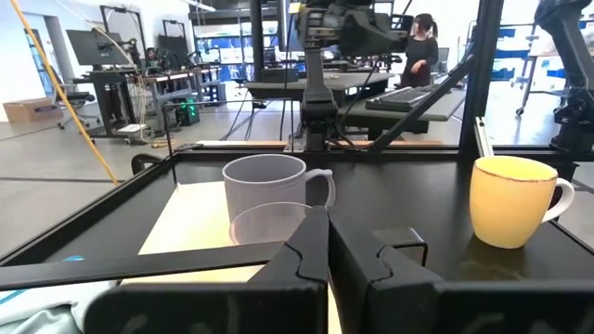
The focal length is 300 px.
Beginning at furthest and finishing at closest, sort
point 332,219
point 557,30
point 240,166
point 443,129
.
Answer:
point 443,129 → point 557,30 → point 240,166 → point 332,219

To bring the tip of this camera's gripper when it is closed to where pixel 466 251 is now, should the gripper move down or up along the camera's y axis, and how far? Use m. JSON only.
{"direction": "down", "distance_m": 0.088}

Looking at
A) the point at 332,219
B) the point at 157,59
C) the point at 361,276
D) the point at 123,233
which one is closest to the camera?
the point at 361,276

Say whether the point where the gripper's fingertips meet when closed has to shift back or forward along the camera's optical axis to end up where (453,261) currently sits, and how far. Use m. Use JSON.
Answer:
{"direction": "forward", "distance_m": 0.265}

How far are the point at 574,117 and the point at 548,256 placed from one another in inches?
19.67

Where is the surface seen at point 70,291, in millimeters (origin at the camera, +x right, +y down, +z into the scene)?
(-219, 116, 285)

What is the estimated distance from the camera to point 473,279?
344 millimetres

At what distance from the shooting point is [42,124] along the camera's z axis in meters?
5.093

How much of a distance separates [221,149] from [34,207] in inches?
105.07

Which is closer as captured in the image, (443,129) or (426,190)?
(426,190)

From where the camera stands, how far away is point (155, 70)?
4.334 meters

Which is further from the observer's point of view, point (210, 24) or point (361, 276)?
point (210, 24)

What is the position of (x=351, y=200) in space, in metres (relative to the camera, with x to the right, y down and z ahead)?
(0.092, 0.054, 0.532)

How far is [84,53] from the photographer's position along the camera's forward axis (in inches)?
145.66

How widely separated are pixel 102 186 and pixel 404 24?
10.506 ft

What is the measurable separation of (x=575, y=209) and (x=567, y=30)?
7.943 ft

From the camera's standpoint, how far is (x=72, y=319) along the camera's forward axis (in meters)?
0.270

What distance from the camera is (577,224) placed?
2127 millimetres

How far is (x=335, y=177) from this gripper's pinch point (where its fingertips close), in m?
0.529

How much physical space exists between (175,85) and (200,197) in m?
4.918

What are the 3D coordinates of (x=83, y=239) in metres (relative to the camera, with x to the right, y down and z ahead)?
(-0.326, 0.105, 0.449)

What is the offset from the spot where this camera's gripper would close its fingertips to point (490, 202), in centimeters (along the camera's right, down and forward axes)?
(22.6, 2.1, 25.9)

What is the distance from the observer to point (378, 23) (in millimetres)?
446

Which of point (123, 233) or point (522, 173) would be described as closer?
point (522, 173)

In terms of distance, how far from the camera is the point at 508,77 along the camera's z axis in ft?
15.065

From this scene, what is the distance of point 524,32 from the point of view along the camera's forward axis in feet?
14.280

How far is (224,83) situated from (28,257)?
505.3 cm
